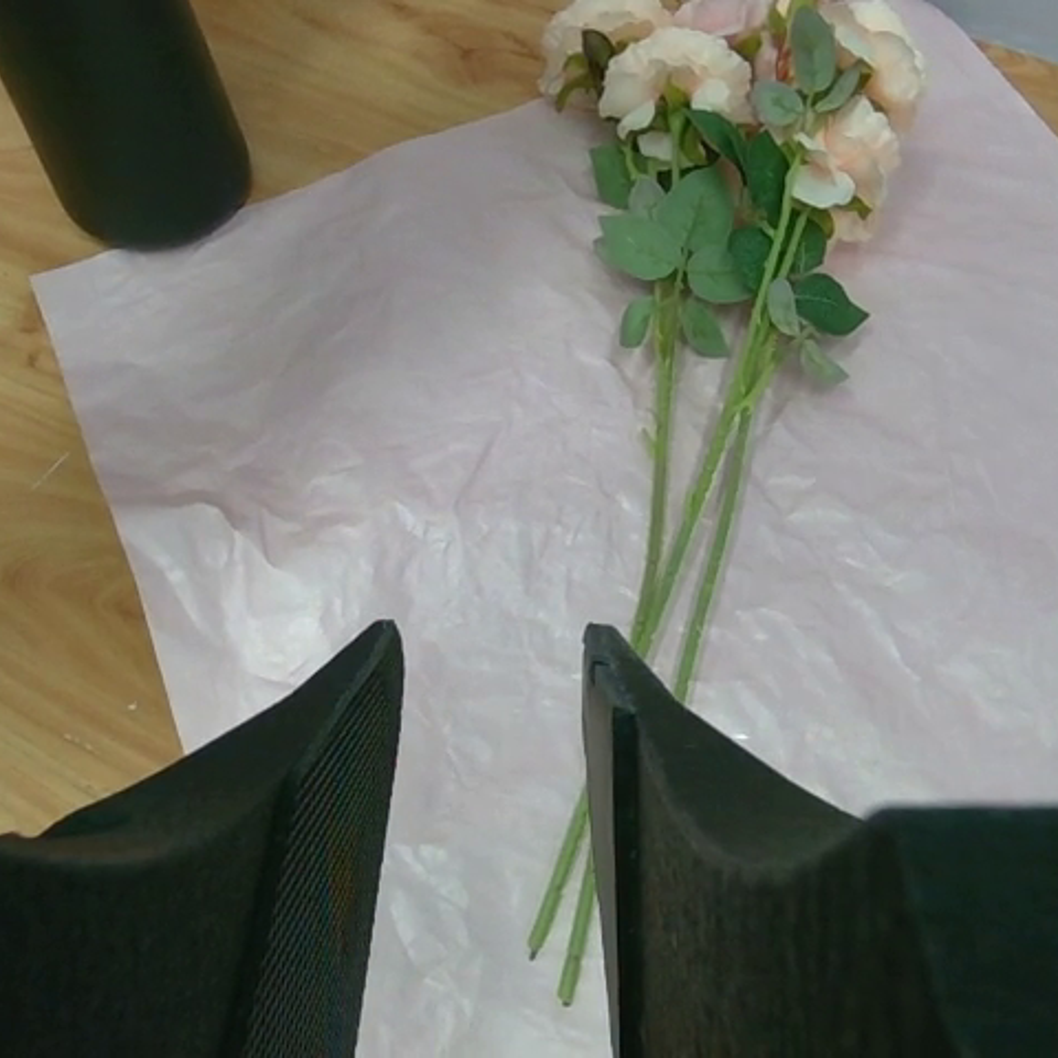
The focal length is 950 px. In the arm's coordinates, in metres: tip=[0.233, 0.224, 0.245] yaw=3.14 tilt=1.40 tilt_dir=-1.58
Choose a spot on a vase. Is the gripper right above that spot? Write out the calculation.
Vase: at (109, 111)
Spot straight below the gripper: (515, 891)
Gap right in the image ≈ -0.179 m
Gap up in the image ≈ 0.307 m
Image right, in the arm's axes = (cos(yaw), sin(yaw)) = (cos(3.14), sin(3.14)) = (-1.000, 0.002)
Image up, in the arm's axes = (-sin(yaw), cos(yaw)) = (-0.002, -1.000)
Move = gap right × image right + gap up × image up = -0.179 × (-1.000, 0.002) + 0.307 × (-0.002, -1.000) = (0.178, -0.307) m
New position = tip + move = (0.233, 0.224) + (0.178, -0.307) = (0.411, -0.083) m
Distance to move = √(0.178² + (-0.307)²) = 0.355 m
Lined up (within 0.02 m)? 0.355 ≥ 0.02, so no
